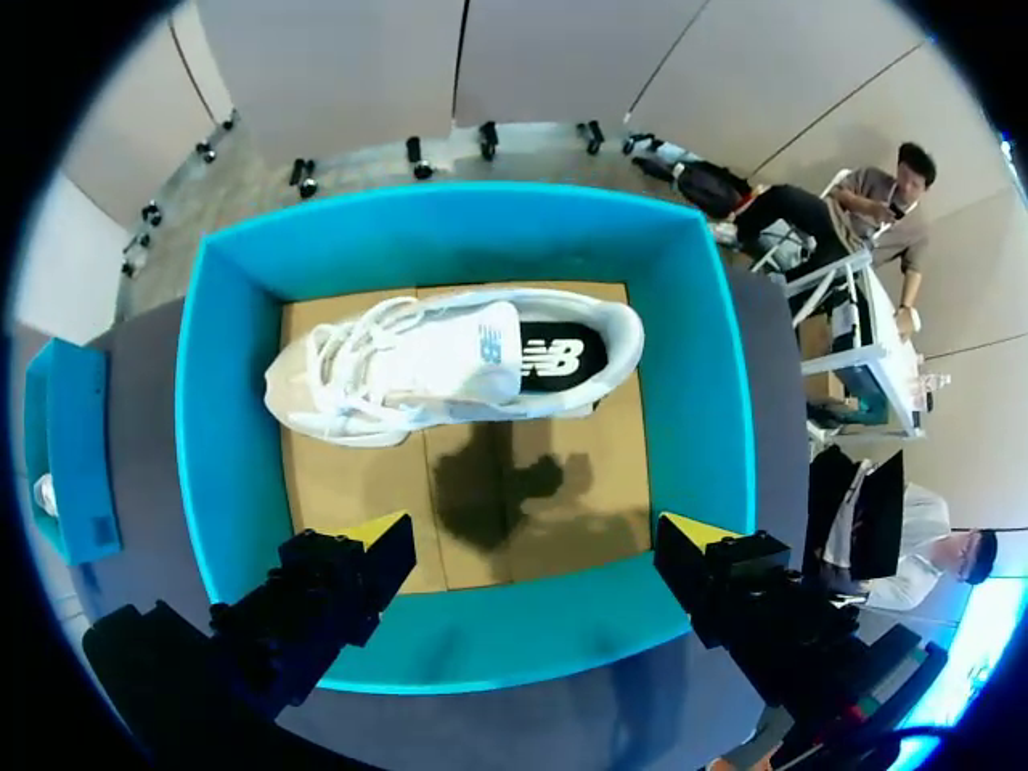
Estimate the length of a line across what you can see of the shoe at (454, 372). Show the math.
Real size ~ 7.7 cm
Opposite edges: (443, 295), (462, 421)
Apparent size = sqrt((462 - 443)**2 + (421 - 295)**2) = 127 px
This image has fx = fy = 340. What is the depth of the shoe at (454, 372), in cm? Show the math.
Depth = focal length * real size / apparent size = 340 * 7.7 / 127 = 20.6 cm
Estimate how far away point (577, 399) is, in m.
0.217
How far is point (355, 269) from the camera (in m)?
0.233
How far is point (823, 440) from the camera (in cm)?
129.4
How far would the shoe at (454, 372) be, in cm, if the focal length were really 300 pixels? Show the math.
Depth = focal length * real size / apparent size = 300 * 7.7 / 127 = 18.2 cm
